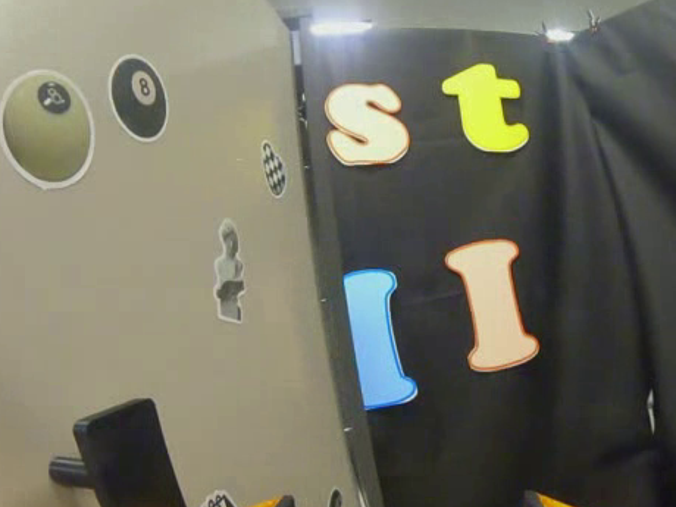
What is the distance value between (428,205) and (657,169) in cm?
52.4

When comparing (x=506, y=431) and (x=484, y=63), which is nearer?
(x=506, y=431)

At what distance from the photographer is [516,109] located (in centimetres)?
106.9

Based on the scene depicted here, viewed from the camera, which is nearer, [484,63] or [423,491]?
[423,491]

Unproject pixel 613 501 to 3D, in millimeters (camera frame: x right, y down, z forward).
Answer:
(624, 638, 787)

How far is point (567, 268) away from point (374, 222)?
460mm

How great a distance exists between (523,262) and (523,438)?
0.452 m

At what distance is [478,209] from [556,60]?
0.609 metres

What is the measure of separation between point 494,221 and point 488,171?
137mm

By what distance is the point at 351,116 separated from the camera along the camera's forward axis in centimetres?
97.7

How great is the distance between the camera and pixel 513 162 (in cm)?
103.1

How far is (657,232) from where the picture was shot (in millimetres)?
819

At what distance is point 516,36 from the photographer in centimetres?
112.9

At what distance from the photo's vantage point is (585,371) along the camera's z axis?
2.949 feet

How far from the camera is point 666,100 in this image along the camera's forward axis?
0.806 m

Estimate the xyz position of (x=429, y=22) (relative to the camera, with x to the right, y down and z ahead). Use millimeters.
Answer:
(222, -726, 1120)

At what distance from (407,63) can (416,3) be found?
0.915 ft

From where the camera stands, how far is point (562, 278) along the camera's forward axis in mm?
970

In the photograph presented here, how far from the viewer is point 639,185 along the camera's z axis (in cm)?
87.6

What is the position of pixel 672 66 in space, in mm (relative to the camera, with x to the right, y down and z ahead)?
(727, -523, 785)
